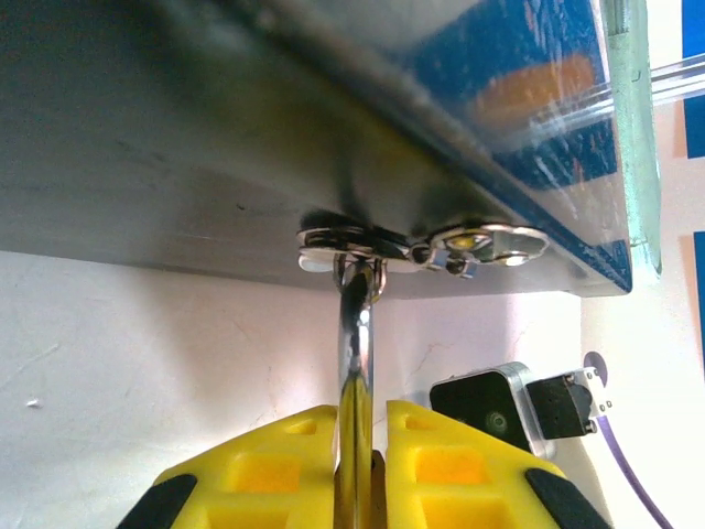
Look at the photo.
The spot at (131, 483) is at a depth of 10 cm.
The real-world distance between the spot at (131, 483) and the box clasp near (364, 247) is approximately 8 cm.
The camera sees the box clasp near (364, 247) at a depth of 7 cm.
